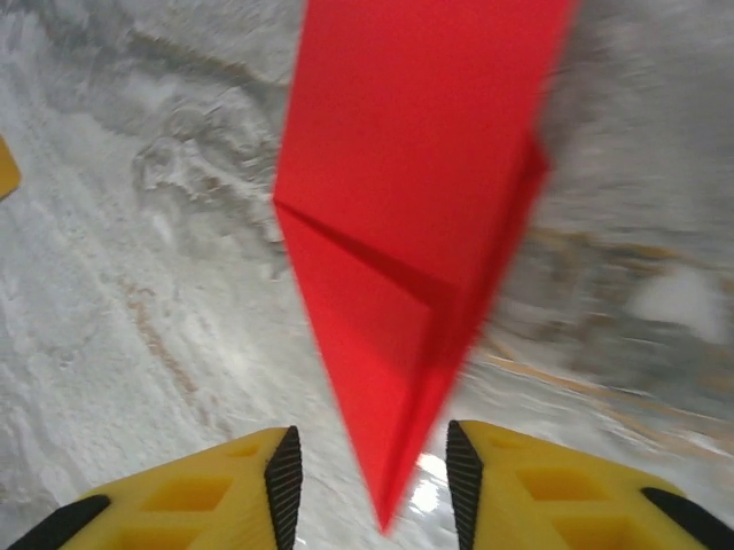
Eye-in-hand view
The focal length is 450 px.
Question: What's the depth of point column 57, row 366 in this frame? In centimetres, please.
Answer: 24.5 centimetres

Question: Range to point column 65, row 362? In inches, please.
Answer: 9.5 inches

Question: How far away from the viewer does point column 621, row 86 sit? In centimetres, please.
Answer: 12.4 centimetres

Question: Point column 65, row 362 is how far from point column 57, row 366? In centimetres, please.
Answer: 0.8 centimetres

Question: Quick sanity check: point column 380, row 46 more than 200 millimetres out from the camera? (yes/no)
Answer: No

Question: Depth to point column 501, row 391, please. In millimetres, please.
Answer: 140 millimetres

